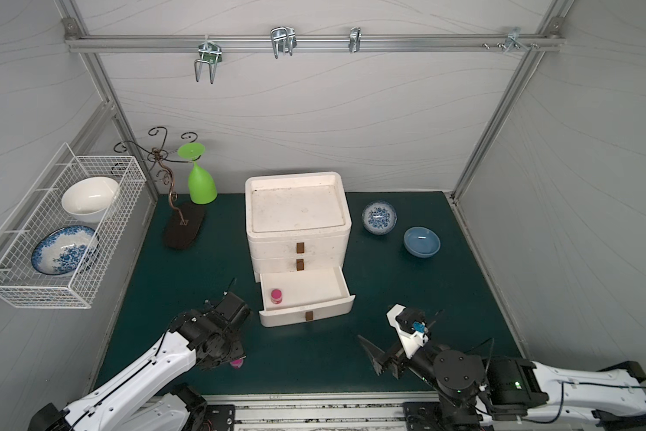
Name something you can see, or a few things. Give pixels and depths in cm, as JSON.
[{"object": "dark metal glass rack", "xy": [178, 233], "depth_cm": 110.1}, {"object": "green upturned wine glass", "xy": [201, 189], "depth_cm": 94.5}, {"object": "small blue patterned bowl", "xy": [380, 218], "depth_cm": 114.3}, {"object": "plain blue bowl", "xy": [423, 242], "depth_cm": 107.6}]
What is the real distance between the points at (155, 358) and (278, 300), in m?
0.461
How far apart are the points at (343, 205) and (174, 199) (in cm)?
55.2
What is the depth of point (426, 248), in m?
1.061
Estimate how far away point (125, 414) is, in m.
0.452
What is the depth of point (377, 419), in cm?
76.9
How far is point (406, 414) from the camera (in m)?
0.753
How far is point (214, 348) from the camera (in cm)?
57.1
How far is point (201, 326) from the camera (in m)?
0.561
